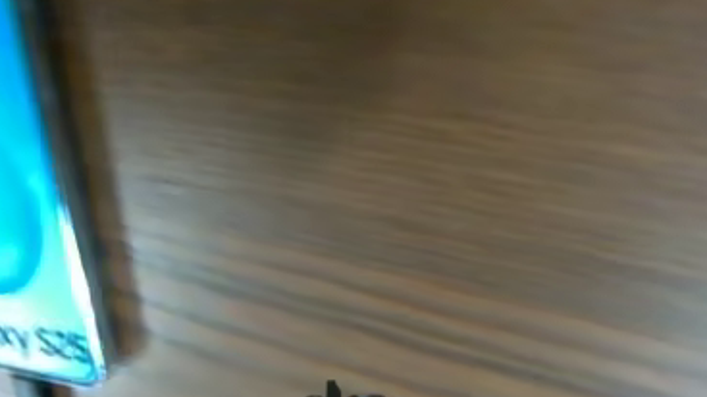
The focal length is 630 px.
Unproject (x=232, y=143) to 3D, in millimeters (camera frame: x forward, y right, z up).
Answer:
(146, -28, 13)

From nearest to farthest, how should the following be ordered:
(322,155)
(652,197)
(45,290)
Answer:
(652,197) < (322,155) < (45,290)

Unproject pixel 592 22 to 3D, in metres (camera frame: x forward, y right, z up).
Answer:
(0.112, 0.043, 0.032)

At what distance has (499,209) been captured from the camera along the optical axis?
12.8cm

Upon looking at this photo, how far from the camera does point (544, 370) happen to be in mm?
135

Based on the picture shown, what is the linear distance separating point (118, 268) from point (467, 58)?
0.357 ft

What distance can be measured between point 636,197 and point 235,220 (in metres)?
0.088

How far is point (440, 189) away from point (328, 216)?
2.7cm

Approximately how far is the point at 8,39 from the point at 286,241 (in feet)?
0.269

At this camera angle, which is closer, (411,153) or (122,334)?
(411,153)

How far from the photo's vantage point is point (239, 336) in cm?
16.2

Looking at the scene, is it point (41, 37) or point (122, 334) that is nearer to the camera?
point (41, 37)

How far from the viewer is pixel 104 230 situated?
0.167m

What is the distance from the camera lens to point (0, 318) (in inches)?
7.12

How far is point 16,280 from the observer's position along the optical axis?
17.2 centimetres

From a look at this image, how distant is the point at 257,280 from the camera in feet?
0.507

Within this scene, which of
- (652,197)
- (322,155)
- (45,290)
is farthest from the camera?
(45,290)

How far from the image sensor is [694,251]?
4.62 inches

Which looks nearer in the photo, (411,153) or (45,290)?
(411,153)

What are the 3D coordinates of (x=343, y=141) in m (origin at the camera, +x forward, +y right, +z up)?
(0.136, -0.002, 0.012)

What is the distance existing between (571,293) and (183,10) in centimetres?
10.4

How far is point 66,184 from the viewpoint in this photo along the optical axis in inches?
6.35
